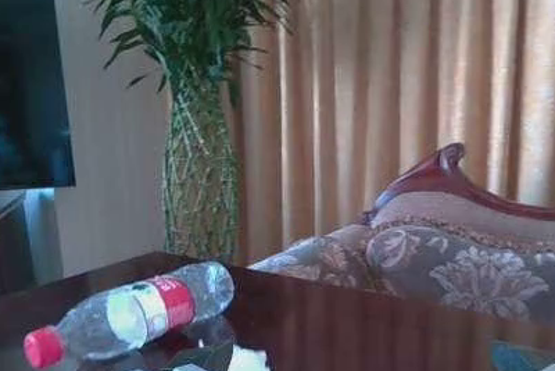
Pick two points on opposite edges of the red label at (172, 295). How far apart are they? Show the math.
Actual size ≈ 5.1 cm
Opposite edges: (165, 277), (185, 324)
Size in the image = √((185 − 165)² + (324 − 277)²) = 51 px
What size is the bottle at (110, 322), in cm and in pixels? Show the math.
Actual size ≈ 20.9 cm
Opposite edges: (26, 356), (230, 276)
Size in the image = √((230 − 26)² + (356 − 276)²) = 219 px
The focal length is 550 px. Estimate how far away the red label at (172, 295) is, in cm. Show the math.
Distance from the camera = focal length × actual size ÷ size in the image = 550 × 5.1 ÷ 51 = 55.0 cm
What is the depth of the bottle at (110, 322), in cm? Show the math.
Distance from the camera = focal length × actual size ÷ size in the image = 550 × 20.9 ÷ 219 = 52.5 cm
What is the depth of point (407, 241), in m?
1.618
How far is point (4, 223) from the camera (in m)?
2.208
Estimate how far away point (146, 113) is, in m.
2.942
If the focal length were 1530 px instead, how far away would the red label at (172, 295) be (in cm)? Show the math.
Distance from the camera = focal length × actual size ÷ size in the image = 1530 × 5.1 ÷ 51 = 153.0 cm
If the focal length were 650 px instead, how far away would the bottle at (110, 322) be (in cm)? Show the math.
Distance from the camera = focal length × actual size ÷ size in the image = 650 × 20.9 ÷ 219 = 62.0 cm
